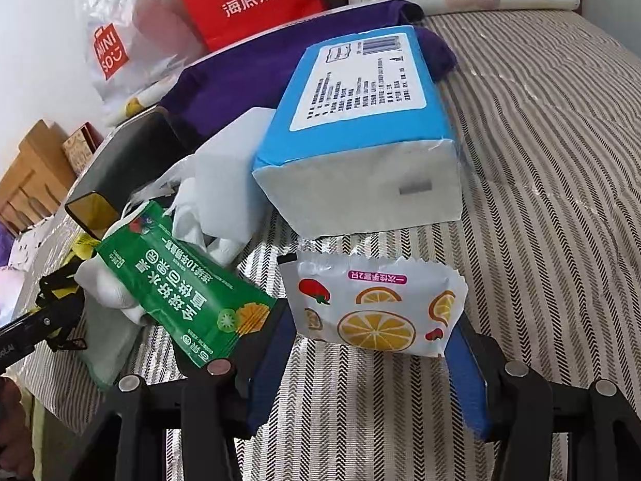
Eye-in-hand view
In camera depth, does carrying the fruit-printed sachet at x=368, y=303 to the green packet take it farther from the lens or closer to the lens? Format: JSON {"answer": "farther"}
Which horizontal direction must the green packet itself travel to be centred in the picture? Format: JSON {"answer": "right"}
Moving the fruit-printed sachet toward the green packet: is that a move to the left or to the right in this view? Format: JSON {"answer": "left"}
